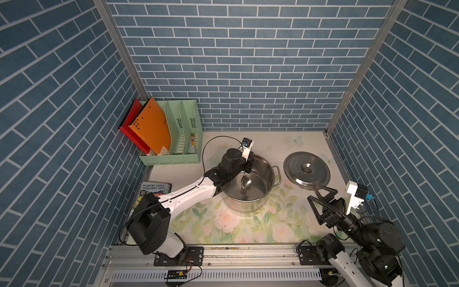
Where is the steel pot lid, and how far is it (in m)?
(306, 170), 1.008 m
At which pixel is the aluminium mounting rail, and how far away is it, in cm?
(274, 266), 73.3 cm
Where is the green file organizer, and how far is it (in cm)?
(184, 121), 111.4 cm
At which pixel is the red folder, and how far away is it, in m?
(124, 127), 0.840 m
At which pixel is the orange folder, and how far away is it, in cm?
(151, 124), 102.6 cm
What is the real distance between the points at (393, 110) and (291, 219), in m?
0.662
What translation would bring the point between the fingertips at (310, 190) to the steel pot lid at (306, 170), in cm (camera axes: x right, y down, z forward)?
16.4, 0.3, 45.4
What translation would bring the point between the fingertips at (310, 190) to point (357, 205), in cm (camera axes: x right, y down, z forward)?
11.2, 3.1, -5.3
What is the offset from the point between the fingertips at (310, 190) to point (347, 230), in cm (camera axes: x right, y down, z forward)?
8.4, 10.3, -5.1
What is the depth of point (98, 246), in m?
0.706
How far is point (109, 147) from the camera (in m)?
0.765
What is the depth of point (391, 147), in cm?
76.7
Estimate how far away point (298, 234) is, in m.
0.811
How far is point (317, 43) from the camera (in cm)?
83.3
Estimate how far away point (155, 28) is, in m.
0.784
